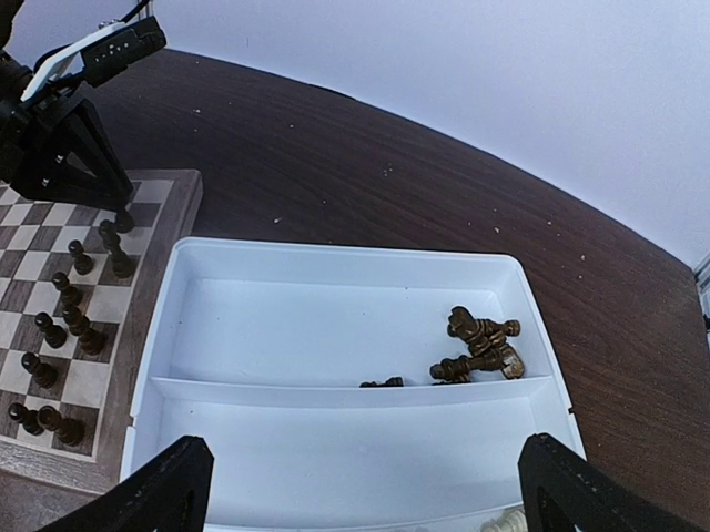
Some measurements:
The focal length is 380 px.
1. TCP to the board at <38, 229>, side/vertical/depth components?
[A] right 29.3 centimeters; up 1.3 centimeters; forward 17.5 centimeters [B] left 29.3 centimeters; up 1.3 centimeters; forward 17.5 centimeters
[B]
2. you're the gripper. is the dozen dark chessmen at <484, 337> less than 30 centimeters from your fingertips?
[A] Yes [B] No
[A]
3. Along the approach vector, what's the offset from the TCP to the pawn at <56, 335>?
[A] 5.0 centimeters [B] 9.0 centimeters
[B]
4. How far must the end effector move forward until its tips are level with the white two-compartment plastic tray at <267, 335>?
[A] 15.1 centimeters [B] 37.5 centimeters [C] 23.8 centimeters [D] 9.6 centimeters
[A]
5. Measure the sideways offset of the pawn at <56, 335> from the jaws.
[A] right 20.5 centimeters [B] left 20.5 centimeters
[B]
6. In image terms, is the white two-compartment plastic tray left of the end effector?
[A] No [B] Yes
[B]
